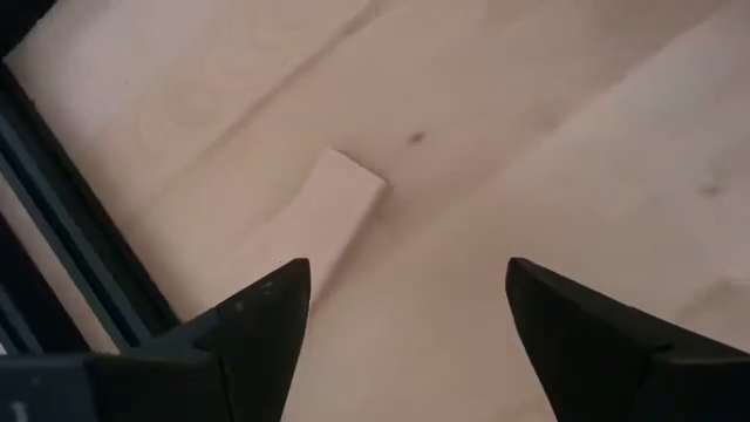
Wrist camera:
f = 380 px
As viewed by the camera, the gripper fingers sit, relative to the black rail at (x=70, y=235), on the right.
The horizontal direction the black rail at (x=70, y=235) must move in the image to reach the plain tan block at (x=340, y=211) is right.
